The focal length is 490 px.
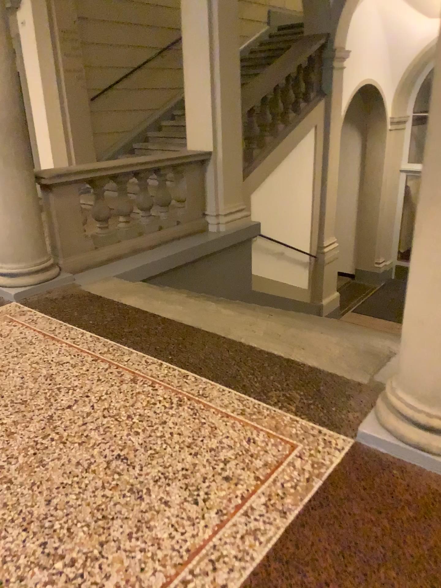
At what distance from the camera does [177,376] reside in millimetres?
2650

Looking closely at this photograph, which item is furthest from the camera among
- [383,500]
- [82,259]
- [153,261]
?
[153,261]

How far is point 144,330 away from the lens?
320 cm

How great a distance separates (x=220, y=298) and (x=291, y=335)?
1332mm

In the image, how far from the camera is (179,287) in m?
4.53

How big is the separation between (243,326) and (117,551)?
1783 mm

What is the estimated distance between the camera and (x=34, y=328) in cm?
328

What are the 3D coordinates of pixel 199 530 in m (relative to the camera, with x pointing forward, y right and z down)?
(1.70, -0.07, 0.85)

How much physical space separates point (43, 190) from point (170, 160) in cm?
134

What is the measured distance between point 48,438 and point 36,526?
0.50 m

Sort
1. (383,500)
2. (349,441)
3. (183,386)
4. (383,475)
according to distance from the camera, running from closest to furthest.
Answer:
(383,500) < (383,475) < (349,441) < (183,386)

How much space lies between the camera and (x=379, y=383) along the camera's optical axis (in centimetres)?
251

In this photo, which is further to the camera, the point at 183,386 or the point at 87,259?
the point at 87,259

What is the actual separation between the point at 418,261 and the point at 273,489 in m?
1.04

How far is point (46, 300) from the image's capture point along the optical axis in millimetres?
3721

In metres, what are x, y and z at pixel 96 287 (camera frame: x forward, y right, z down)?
(3.97, -1.01, 0.00)

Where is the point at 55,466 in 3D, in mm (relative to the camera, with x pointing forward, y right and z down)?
(2023, -684, 743)

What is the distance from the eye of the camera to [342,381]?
2.56 m

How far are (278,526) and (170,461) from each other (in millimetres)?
535

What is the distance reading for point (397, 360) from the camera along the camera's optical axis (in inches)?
80.2

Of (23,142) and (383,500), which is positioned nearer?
(383,500)

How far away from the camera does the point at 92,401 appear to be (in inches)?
96.6
